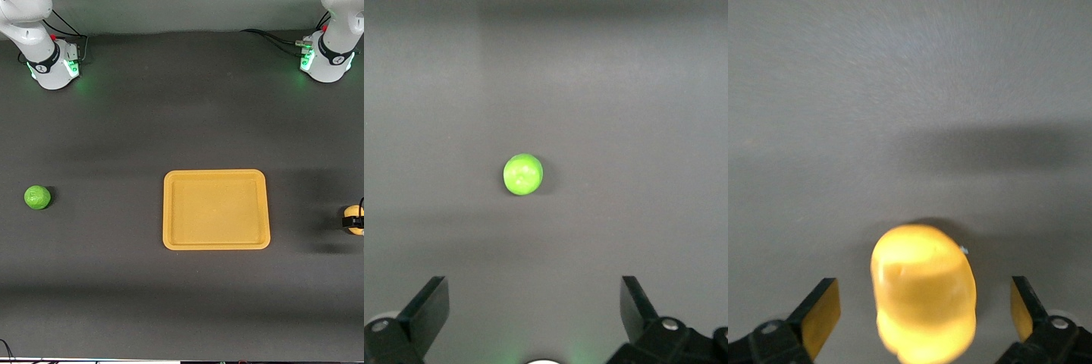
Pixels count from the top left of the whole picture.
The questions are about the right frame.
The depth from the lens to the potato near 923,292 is 17 centimetres.
